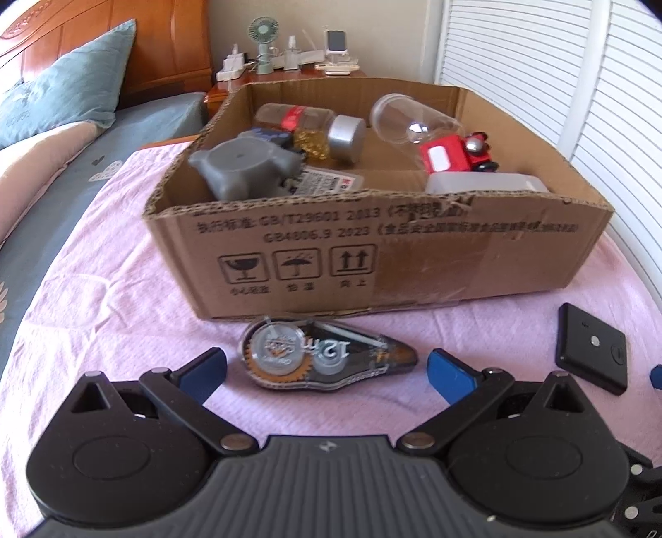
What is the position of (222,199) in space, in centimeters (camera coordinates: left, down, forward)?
(3.9, -3.0, 11.0)

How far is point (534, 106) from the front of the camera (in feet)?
1.69

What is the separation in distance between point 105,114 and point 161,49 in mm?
300

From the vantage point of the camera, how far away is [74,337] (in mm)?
150

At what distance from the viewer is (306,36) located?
0.86 m

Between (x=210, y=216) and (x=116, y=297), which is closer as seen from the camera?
(x=210, y=216)

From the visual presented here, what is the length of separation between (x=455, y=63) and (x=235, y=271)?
1130mm

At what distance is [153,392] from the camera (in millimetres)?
76

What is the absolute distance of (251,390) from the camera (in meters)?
0.14

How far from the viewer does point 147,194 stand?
0.830 feet

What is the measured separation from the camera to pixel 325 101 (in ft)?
0.95

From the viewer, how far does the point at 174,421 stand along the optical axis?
6.9cm

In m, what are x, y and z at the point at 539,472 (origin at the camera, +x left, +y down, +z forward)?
(-0.042, 0.038, 0.041)

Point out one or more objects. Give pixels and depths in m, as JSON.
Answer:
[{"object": "correction tape dispenser", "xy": [327, 358], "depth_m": 0.134}, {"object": "cardboard box", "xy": [414, 257], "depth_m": 0.134}]

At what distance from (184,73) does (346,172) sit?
0.90 meters

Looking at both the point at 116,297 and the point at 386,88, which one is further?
the point at 386,88

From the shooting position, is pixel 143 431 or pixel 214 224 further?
pixel 214 224

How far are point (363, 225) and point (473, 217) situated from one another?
4.8 centimetres
